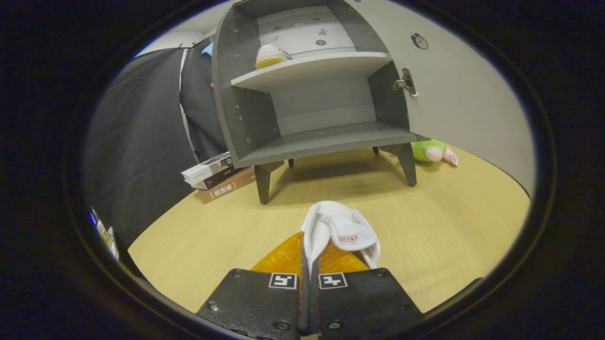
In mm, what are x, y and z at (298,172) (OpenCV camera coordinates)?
(-29, -15, 500)

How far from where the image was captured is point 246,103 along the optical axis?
1.014ft

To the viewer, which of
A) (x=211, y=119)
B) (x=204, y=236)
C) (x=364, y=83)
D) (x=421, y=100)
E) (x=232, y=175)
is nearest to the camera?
(x=421, y=100)

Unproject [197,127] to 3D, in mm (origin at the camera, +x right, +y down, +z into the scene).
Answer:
(-669, -344, 729)

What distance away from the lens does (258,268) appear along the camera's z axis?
81 millimetres

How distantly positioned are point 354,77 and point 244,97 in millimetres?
317

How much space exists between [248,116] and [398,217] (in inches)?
15.26

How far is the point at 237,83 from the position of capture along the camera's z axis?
24.3 centimetres

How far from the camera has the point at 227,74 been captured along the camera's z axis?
0.764 ft

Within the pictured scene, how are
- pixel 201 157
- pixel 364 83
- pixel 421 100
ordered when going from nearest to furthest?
pixel 421 100 < pixel 364 83 < pixel 201 157

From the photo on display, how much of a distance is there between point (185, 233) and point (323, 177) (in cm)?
40.5

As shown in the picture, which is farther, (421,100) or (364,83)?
(364,83)

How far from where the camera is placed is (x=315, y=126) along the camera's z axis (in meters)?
0.475

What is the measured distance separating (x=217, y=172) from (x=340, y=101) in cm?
46.7

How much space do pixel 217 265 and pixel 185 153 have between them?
0.886 m

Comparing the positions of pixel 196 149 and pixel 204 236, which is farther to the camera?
pixel 196 149

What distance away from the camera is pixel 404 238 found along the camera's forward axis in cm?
16.8

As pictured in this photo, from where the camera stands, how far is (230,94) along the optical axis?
25.2cm

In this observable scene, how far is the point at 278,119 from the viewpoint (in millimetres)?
480

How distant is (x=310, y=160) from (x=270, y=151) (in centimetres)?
31.9

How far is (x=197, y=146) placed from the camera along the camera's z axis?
79.0cm

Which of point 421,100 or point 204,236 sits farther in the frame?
point 204,236

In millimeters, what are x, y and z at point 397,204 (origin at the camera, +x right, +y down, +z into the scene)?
(165, 60, 243)
